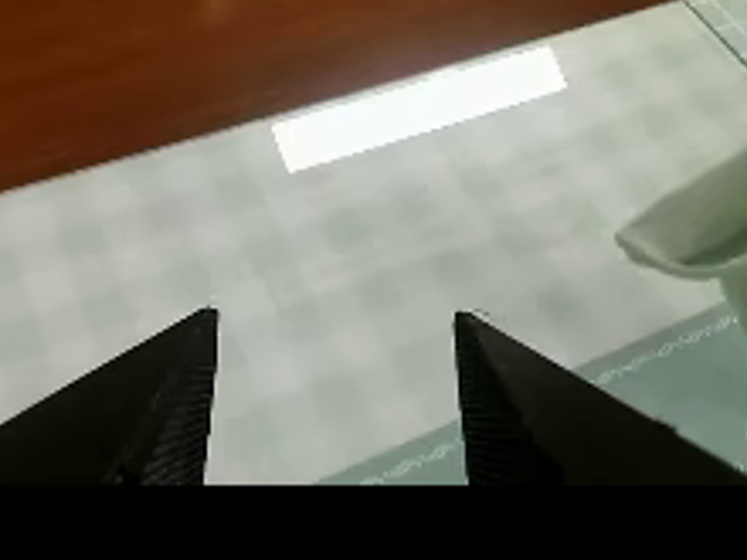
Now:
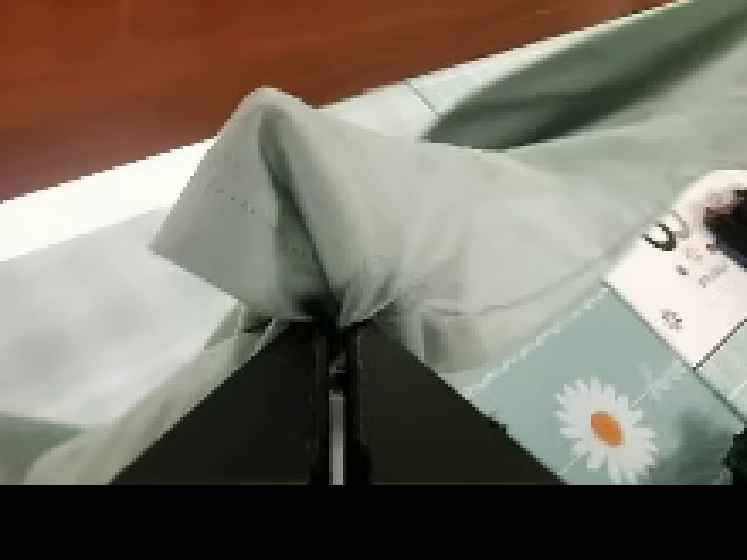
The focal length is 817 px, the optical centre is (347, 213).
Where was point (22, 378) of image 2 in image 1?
[256, 266]
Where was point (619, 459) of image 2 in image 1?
out of view
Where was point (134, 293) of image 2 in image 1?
[360, 198]
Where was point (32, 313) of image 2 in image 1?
[269, 211]
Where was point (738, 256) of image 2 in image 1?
out of view
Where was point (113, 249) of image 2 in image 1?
[345, 157]
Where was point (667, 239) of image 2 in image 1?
out of view
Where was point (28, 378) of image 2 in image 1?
[261, 267]
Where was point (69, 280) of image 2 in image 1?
[303, 183]
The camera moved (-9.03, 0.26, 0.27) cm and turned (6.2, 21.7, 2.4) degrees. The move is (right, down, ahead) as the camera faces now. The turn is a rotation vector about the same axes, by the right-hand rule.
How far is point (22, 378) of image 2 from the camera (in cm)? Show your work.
In image 1: (256, 266)
Lens distortion: small
With the camera's turn undone = (256, 266) rotated by (-6.2, -21.7, -2.4) degrees = (-88, 381)
Disparity in x = -88 - 22 = -110 px
Pixels from centre = -88 - 347 = -435 px
Depth = (focal length · move right - pixels from centre · move ahead) / disparity = (817 · (-9.03) - (-435) · 0.27) / (-110) = (-7377.51 - (-117.45)) / (-110) = -7260.06 / (-110) = 66.0 cm
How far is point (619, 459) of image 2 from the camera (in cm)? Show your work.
In image 1: out of view, so can't triangulate
Estimated depth ≈ 84.1 cm
